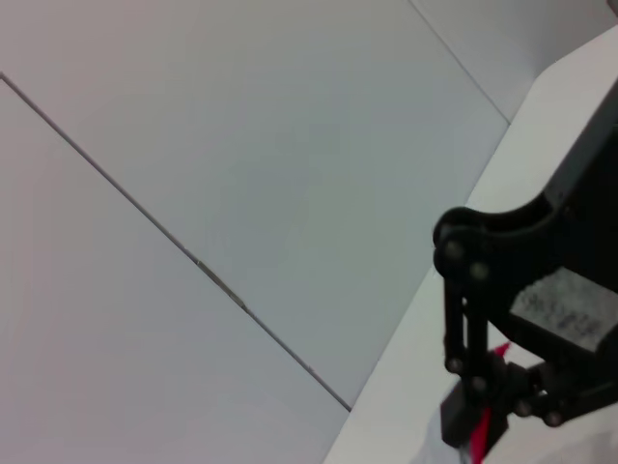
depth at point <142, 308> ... 0.32m
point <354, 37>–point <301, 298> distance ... 0.17m
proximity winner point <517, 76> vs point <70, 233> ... point <70, 233>
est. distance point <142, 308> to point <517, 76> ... 0.29m
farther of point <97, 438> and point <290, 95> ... point <290, 95>
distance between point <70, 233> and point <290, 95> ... 0.15m
